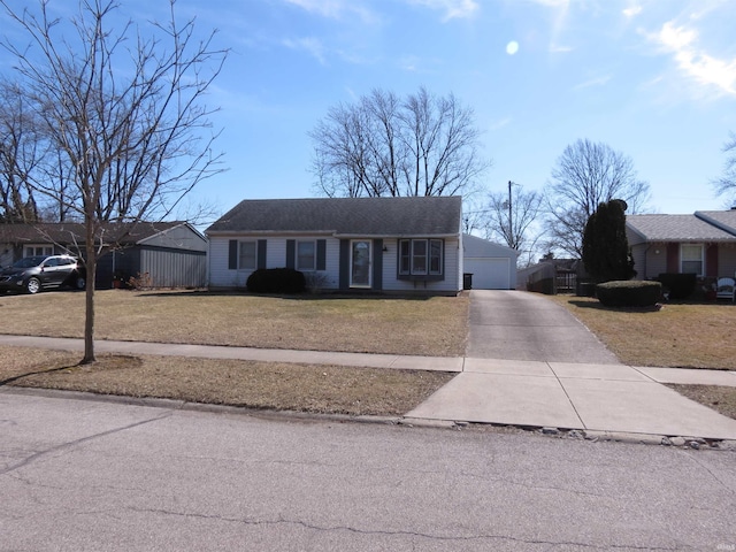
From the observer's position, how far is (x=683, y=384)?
7777 mm

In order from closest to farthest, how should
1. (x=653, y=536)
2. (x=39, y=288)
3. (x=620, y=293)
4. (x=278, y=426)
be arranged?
1. (x=653, y=536)
2. (x=278, y=426)
3. (x=620, y=293)
4. (x=39, y=288)

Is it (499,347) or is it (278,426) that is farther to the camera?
(499,347)

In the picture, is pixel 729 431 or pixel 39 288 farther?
pixel 39 288

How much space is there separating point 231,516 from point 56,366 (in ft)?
22.0

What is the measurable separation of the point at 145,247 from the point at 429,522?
25918 mm

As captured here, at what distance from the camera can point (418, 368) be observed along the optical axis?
8703mm

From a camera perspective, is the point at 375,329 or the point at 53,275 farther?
the point at 53,275

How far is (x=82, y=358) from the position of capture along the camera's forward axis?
9477 mm

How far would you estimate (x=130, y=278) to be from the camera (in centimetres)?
2528

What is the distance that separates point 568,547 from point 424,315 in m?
11.5

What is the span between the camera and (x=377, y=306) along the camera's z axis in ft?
55.0

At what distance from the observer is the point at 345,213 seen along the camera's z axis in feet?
78.6

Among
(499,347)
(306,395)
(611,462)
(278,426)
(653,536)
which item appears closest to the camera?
(653,536)

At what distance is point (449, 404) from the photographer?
21.9 ft

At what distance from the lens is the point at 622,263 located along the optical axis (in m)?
20.1

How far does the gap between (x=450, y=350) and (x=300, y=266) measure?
1324 cm

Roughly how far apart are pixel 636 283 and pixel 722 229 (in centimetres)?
954

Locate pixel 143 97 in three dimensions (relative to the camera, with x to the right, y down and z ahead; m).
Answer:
(-3.81, -3.03, 8.70)

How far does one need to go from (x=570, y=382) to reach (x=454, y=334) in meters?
4.28

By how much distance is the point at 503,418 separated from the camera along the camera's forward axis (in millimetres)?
6133

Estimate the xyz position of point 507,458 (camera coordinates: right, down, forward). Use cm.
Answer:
(133, 174, 489)

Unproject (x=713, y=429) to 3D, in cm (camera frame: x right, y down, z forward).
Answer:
(383, 170, 569)
